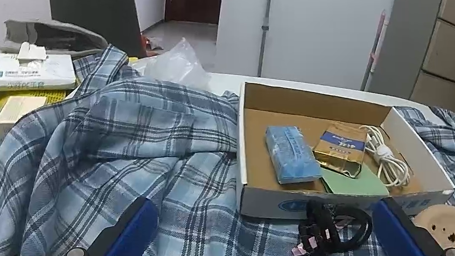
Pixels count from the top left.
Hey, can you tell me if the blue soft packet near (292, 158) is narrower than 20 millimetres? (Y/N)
N

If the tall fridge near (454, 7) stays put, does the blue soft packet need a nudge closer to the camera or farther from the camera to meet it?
farther

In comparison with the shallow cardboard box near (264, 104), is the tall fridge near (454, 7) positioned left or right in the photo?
right

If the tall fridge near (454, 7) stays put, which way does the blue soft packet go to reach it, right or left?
right

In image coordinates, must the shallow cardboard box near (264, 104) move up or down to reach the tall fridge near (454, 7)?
up

